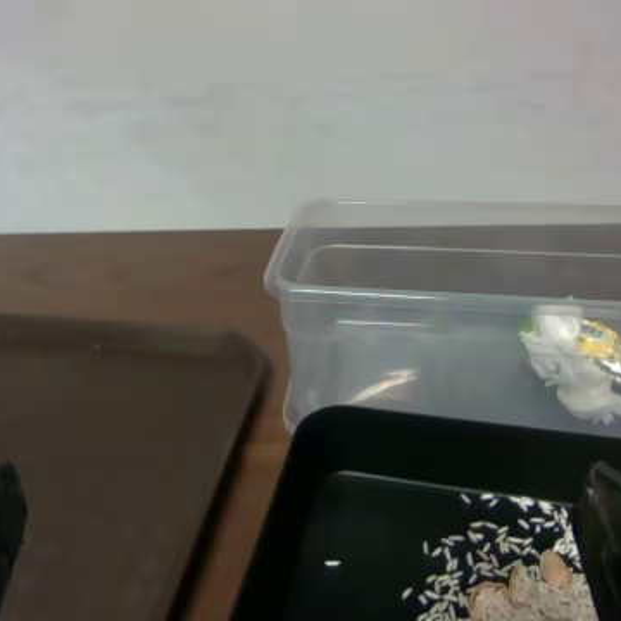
Question: Report fingertip-to-black tray @ (383, 466) range. A rough figure will do.
Answer: It's 23 cm.

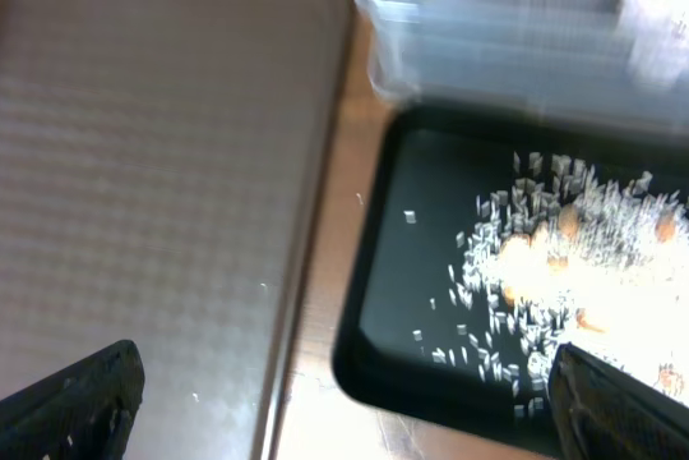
Question: Report fingertip-to-black tray @ (444, 164) range. A rough figure will do.
Answer: It's 21 cm.

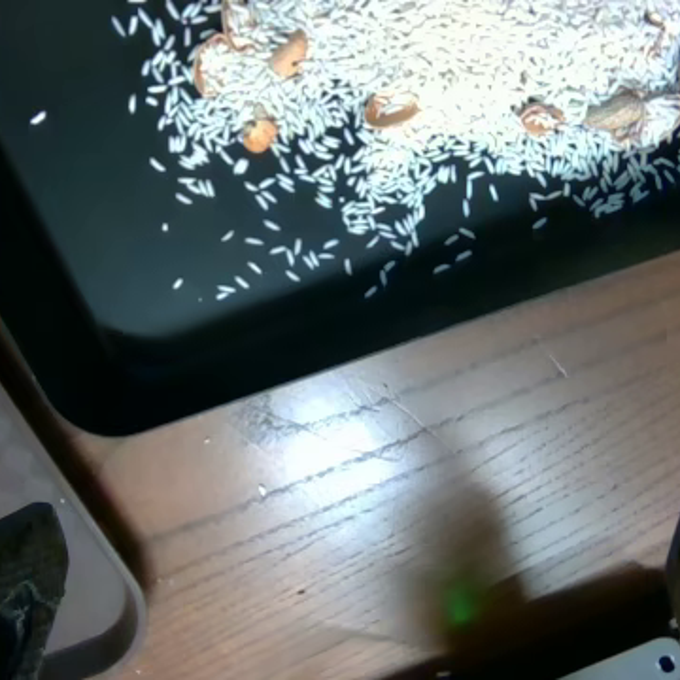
Question: Report fingertip-to-black tray @ (51, 197) range. A rough figure will do.
Answer: It's 21 cm.

